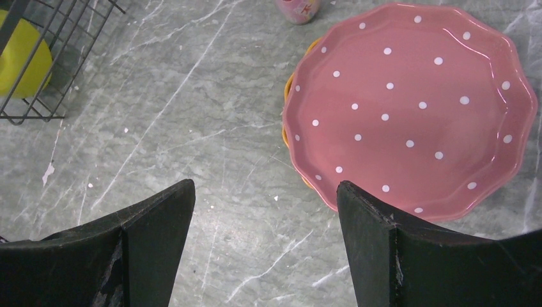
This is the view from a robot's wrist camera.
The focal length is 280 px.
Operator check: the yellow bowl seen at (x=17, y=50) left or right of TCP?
The answer is left.
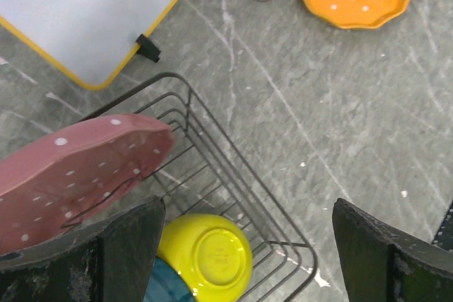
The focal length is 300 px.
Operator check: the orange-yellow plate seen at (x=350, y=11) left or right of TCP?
The answer is right.
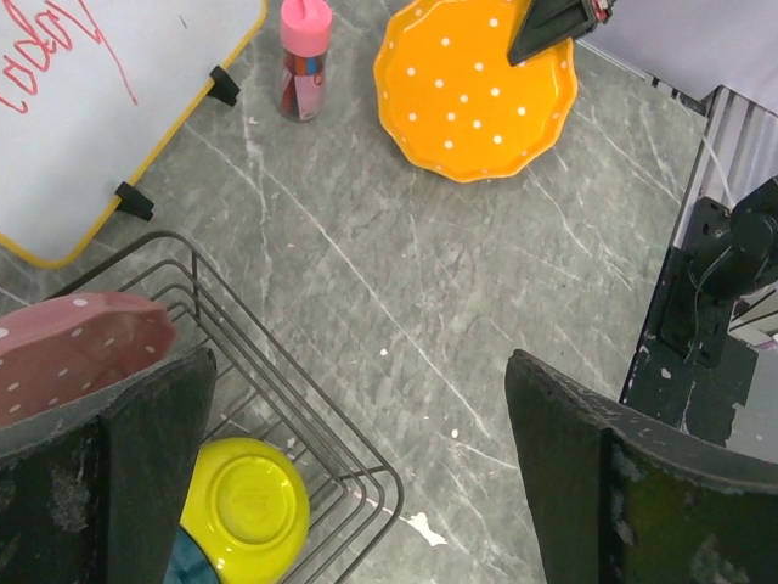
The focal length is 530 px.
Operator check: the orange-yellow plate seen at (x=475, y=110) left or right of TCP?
The answer is right.
